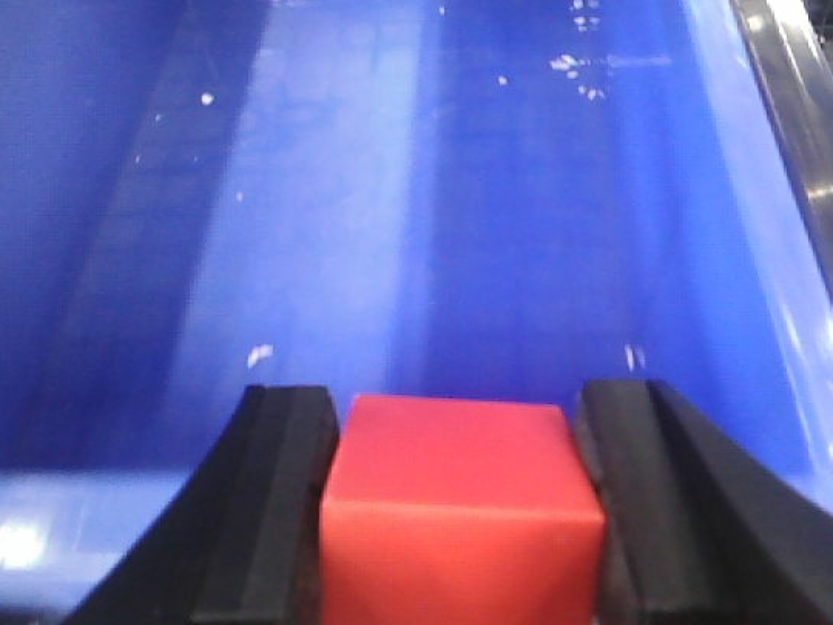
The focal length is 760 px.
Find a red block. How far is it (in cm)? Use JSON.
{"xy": [465, 517], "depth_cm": 9.0}
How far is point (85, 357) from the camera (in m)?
0.414
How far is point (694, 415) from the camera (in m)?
0.098
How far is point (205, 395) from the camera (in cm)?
38.1
